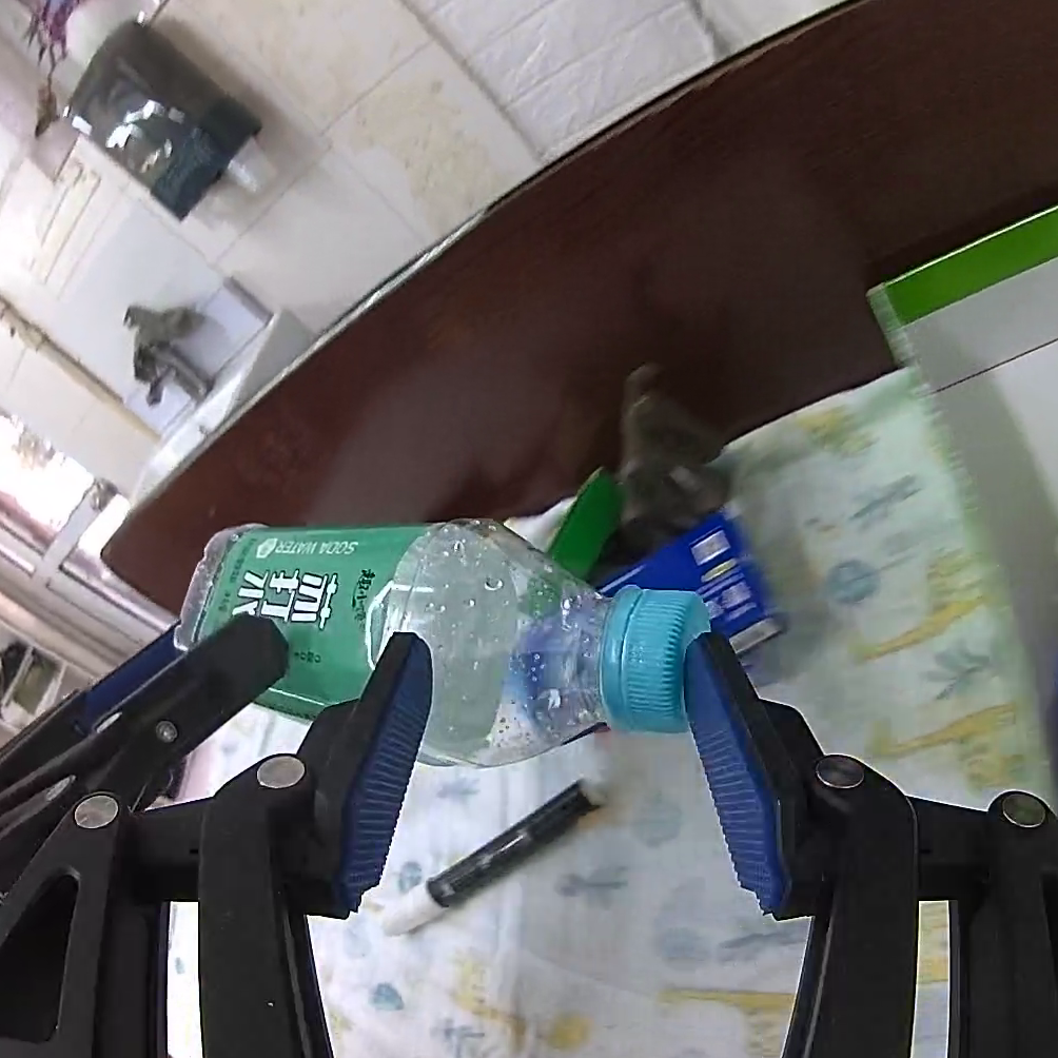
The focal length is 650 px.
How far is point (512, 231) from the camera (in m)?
0.226
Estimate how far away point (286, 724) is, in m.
0.424
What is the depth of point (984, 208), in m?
0.189
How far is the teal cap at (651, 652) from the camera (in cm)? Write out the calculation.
Real size ~ 2.7 cm
Edge pixels: (636, 731), (663, 591)
Size in the image = sqrt((663 - 636)**2 + (731 - 591)**2) = 143 px
Depth = focal length * real size / size in the image = 650 * 2.7 / 143 = 12.3 cm
